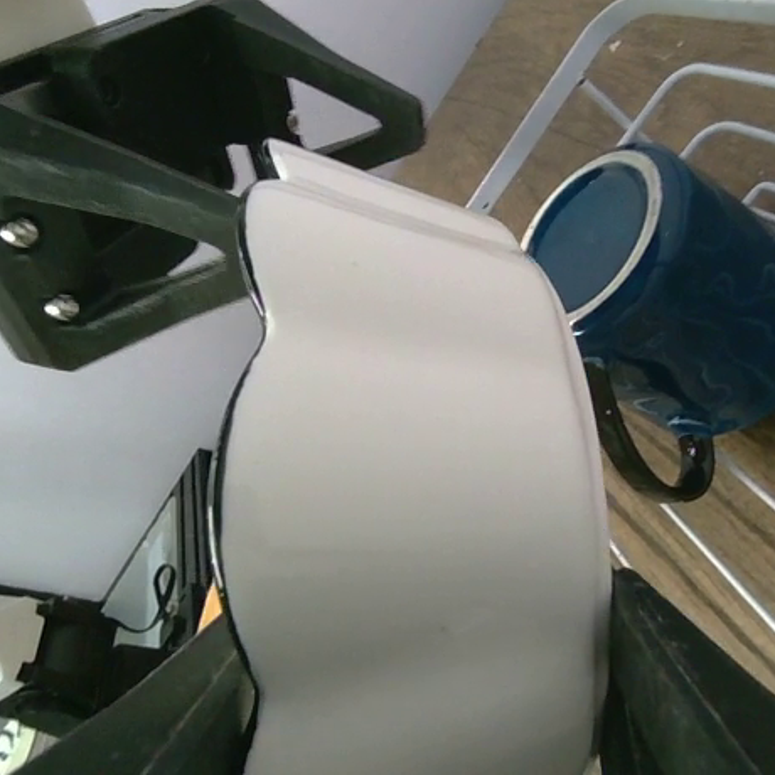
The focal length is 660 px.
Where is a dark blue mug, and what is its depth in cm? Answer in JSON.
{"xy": [698, 310], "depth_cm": 20.8}
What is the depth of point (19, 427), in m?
0.73
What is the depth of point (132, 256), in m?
0.19
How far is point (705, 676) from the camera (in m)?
0.07
